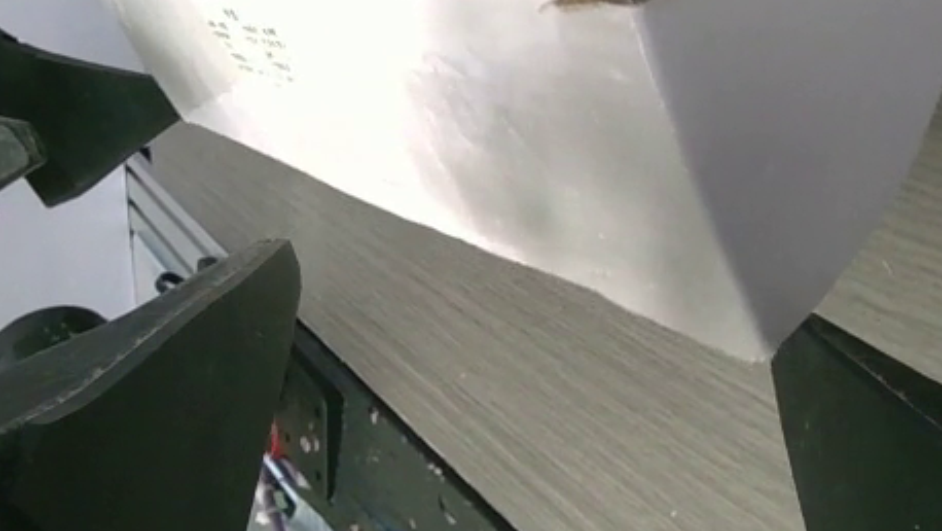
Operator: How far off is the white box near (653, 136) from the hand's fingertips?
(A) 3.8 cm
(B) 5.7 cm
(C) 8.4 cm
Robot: (B)
